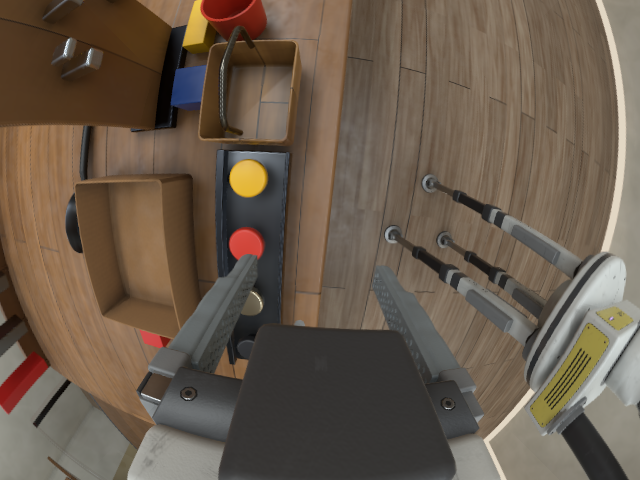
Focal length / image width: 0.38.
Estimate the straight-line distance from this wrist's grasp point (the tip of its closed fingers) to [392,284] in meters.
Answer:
0.05

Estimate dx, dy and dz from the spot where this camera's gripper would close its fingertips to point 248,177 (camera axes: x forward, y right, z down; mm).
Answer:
(151, -95, -107)

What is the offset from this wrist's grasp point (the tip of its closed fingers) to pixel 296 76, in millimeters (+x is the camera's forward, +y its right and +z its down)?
(103, -28, -235)

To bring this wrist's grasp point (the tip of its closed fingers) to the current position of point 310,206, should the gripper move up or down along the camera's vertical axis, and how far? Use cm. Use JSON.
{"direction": "up", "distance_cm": 7.6}

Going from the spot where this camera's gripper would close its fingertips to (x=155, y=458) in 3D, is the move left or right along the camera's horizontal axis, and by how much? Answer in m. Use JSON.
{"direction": "left", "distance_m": 0.030}

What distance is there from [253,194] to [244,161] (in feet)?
0.16

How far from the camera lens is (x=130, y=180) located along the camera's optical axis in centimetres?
27.4

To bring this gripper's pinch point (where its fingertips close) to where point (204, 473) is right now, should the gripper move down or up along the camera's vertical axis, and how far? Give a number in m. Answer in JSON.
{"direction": "down", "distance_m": 0.023}

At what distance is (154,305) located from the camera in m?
0.43

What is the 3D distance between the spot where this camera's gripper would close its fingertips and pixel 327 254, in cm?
109.6

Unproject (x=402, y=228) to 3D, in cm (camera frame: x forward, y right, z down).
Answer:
(122.3, 42.8, -6.0)

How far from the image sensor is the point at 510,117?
101.3 centimetres

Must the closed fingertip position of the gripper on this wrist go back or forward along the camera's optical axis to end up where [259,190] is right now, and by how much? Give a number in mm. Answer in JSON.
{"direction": "forward", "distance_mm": 158}

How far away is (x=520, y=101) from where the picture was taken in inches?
38.31

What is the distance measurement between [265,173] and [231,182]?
0.05 m

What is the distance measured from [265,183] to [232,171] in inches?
1.97

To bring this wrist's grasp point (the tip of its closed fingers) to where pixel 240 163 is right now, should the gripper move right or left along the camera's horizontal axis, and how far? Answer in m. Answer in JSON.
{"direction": "left", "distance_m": 0.106}

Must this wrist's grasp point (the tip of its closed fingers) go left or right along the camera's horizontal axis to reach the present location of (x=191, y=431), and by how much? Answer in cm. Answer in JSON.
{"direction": "left", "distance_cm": 2.5}

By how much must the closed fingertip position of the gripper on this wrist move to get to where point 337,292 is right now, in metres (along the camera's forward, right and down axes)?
(1.167, 0.099, 0.269)

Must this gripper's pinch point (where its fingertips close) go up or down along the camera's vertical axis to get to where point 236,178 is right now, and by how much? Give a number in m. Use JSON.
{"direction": "up", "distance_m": 0.107}
